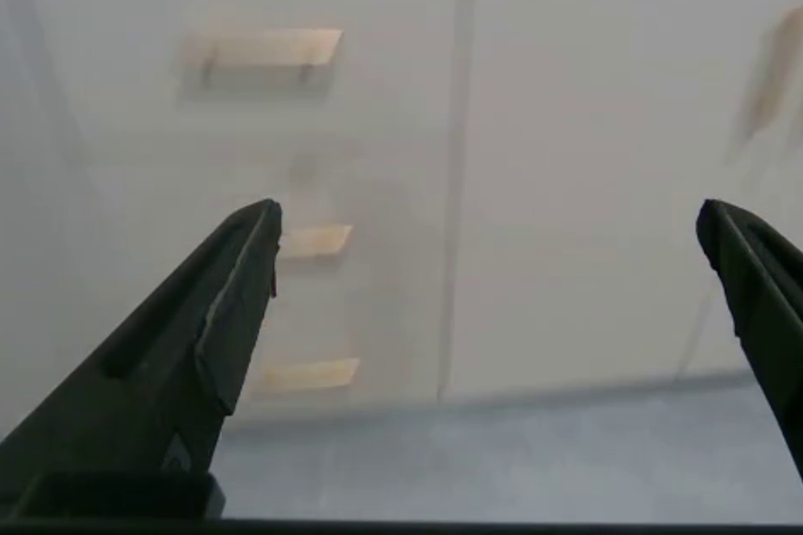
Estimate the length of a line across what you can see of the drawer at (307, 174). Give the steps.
True size ≈ 39.5 cm
Edges: (78, 164), (445, 181)
Size in pixels = √((445 - 78)² + (181 - 164)²) = 367 px
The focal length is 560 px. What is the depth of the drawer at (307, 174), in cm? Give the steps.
Distance = focal length × true size / size in pixels = 560 × 39.5 / 367 = 60.3 cm
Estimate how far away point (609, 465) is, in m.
0.92
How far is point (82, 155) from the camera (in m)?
0.58
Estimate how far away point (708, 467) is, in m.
0.93
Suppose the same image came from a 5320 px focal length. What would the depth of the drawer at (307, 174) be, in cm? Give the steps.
Distance = focal length × true size / size in pixels = 5320 × 39.5 / 367 = 572.6 cm
